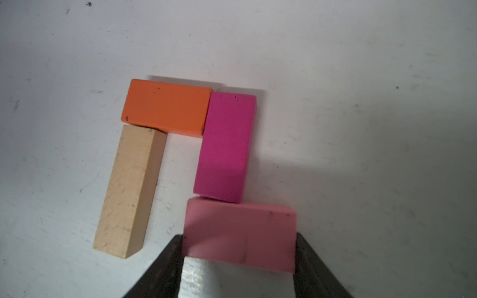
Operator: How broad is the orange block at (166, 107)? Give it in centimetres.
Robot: 3.0 centimetres
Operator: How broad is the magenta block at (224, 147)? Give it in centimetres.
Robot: 2.9 centimetres
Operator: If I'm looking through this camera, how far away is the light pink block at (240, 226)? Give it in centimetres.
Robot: 8.9 centimetres
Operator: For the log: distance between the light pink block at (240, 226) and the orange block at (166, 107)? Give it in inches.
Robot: 3.2 inches
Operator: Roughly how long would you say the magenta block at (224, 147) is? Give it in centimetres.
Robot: 5.9 centimetres
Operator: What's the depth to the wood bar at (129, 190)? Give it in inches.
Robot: 4.1 inches
